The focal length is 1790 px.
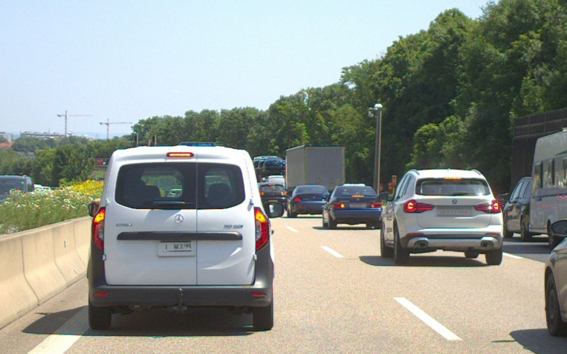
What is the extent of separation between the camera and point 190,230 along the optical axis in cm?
1615

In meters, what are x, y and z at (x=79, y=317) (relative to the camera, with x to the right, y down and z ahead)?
(-2.06, 1.40, 18.06)

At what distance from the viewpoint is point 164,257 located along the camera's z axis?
16.2 m

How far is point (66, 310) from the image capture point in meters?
18.9

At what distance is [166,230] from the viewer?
16.2m

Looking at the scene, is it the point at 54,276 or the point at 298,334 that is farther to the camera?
the point at 54,276

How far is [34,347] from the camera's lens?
15.0 m

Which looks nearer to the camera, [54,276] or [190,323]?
[190,323]

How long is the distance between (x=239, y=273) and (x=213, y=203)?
2.21 ft

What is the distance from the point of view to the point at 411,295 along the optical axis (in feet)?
71.6

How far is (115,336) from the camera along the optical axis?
1612cm

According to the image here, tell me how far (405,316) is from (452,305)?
6.13 ft

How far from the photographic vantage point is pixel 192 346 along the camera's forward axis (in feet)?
50.2

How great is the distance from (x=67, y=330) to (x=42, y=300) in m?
2.82

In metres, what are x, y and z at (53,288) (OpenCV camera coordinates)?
(-2.66, 1.28, 20.68)

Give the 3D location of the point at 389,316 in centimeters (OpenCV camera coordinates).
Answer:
(111, 143, 1859)

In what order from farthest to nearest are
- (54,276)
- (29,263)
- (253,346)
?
(54,276)
(29,263)
(253,346)

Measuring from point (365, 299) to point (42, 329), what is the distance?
5.27 metres

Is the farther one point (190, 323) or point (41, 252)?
point (41, 252)

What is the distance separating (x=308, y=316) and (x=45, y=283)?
3.70m

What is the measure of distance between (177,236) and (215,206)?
438 millimetres

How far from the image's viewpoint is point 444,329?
17046mm

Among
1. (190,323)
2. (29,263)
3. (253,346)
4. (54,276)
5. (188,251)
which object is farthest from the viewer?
(54,276)
